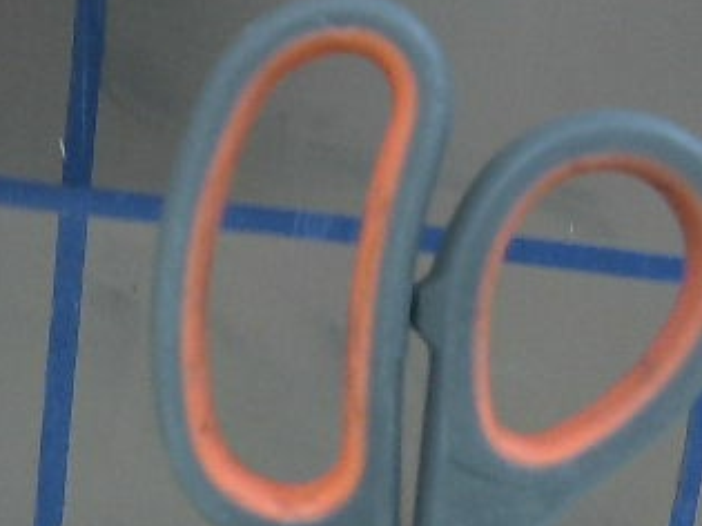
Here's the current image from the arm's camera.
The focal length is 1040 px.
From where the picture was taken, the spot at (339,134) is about 0.364 metres away.
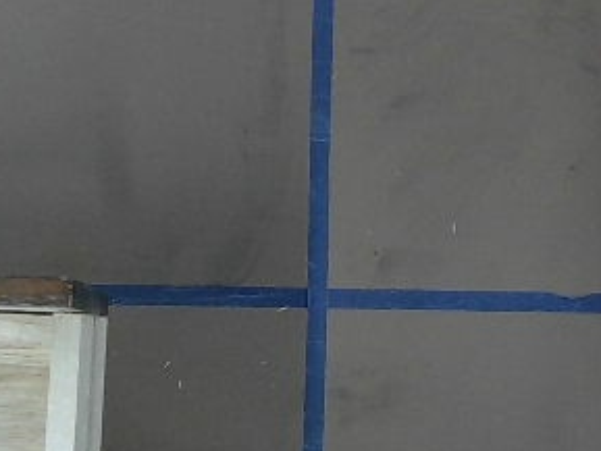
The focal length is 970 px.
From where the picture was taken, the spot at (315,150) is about 0.471 metres away.
